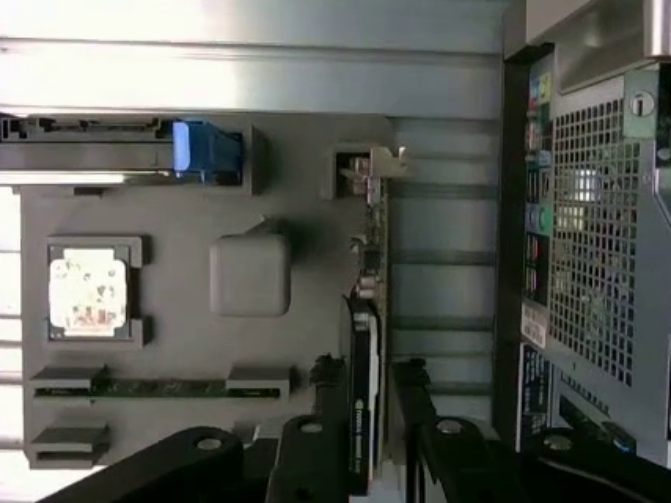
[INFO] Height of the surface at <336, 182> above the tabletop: 3.9 cm
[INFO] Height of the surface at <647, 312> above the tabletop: 14.8 cm
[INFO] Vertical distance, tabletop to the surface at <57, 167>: 15.4 cm
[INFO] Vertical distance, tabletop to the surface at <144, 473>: 28.0 cm
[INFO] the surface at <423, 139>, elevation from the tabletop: 0.0 cm
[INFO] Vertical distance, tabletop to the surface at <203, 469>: 27.6 cm
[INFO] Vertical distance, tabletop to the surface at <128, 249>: 1.8 cm
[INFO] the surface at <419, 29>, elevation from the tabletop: 0.0 cm
